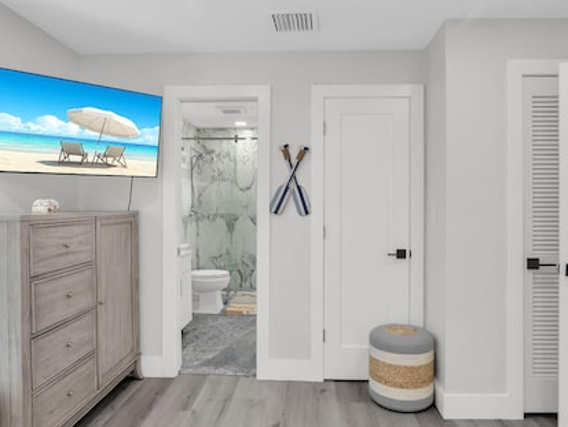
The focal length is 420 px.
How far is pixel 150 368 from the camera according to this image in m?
3.11

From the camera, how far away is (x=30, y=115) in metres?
2.35

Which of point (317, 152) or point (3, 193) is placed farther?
point (317, 152)

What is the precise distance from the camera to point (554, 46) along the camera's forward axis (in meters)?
2.46

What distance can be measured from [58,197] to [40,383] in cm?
137

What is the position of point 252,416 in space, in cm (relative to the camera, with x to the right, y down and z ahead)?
(-19, 122, 253)

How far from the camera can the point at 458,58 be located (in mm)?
2480

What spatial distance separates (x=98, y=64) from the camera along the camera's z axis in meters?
3.11

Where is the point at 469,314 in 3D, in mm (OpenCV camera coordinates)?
(1132, 613, 2512)

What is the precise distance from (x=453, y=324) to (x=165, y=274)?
1994mm

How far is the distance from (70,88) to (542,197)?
115 inches

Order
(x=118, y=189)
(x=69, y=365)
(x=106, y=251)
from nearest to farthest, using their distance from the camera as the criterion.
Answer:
(x=69, y=365), (x=106, y=251), (x=118, y=189)

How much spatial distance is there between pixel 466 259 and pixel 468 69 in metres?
1.15

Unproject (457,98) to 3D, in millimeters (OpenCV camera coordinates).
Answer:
(1056, -700, 2487)

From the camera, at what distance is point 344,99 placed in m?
2.97

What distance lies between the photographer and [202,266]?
558 centimetres

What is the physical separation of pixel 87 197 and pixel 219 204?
2533 millimetres

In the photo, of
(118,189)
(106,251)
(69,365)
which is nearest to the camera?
(69,365)

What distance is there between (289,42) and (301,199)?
3.56ft

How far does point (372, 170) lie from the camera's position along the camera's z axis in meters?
2.96

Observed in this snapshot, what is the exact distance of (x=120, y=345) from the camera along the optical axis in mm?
2800

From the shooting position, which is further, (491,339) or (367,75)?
(367,75)
